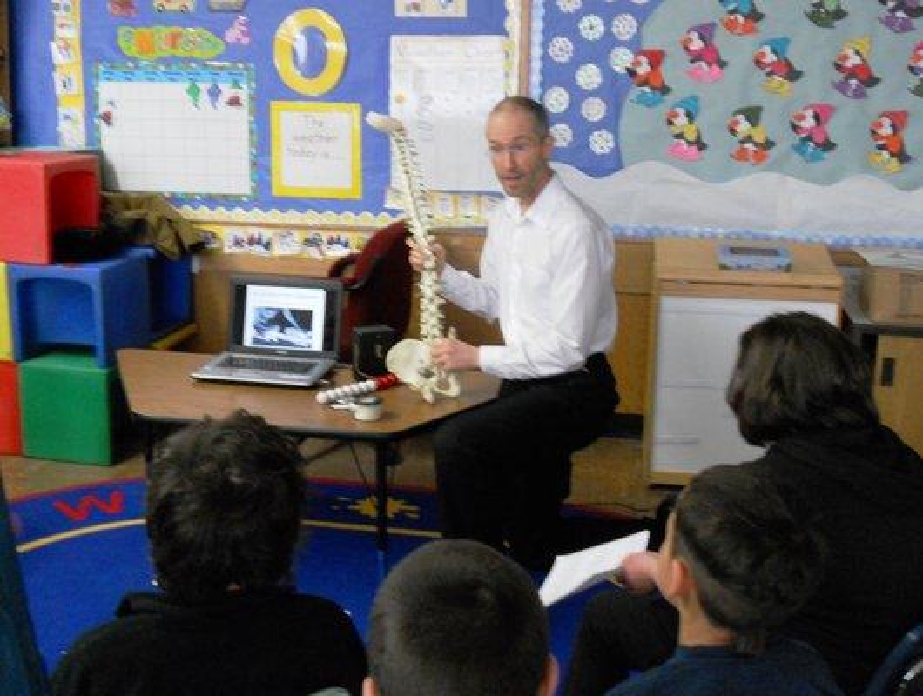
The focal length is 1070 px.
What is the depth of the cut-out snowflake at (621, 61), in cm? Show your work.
Edge pixels: (621, 46), (621, 73)
Actual size ≈ 11.0 cm
Size in the image = 73 - 46 = 27 px
Distance from the camera = focal length × actual size / size in the image = 1070 × 11.0 / 27 = 435.9 cm
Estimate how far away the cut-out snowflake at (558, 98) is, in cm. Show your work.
Edge pixels: (556, 85), (556, 113)
Actual size ≈ 11.6 cm
Size in the image = 113 - 85 = 28 px
Distance from the camera = focal length × actual size / size in the image = 1070 × 11.6 / 28 = 443.3 cm
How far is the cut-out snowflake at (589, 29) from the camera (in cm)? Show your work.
Edge pixels: (577, 27), (605, 27)
Actual size ≈ 11.2 cm
Size in the image = 605 - 577 = 28 px
Distance from the camera = focal length × actual size / size in the image = 1070 × 11.2 / 28 = 428.0 cm
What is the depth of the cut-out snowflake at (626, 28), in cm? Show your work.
Edge pixels: (610, 27), (638, 27)
Actual size ≈ 11.0 cm
Size in the image = 638 - 610 = 28 px
Distance from the camera = focal length × actual size / size in the image = 1070 × 11.0 / 28 = 420.4 cm
